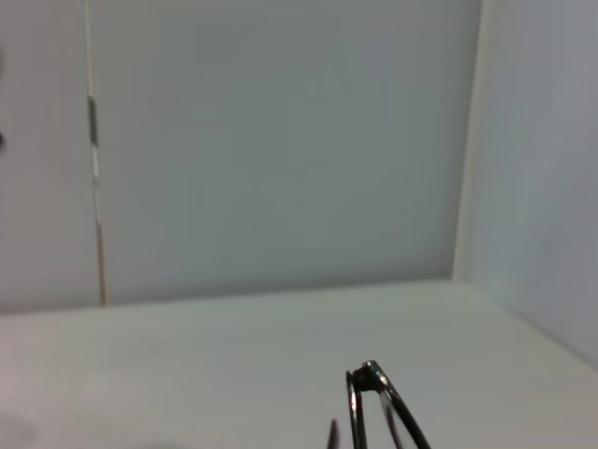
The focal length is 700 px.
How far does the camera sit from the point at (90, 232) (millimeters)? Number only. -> 714
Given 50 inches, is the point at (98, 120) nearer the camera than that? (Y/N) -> Y
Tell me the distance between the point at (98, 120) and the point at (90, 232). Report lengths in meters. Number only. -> 0.115
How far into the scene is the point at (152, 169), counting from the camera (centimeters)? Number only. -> 70.7
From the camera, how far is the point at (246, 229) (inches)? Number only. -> 29.9
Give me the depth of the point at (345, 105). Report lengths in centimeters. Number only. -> 75.1
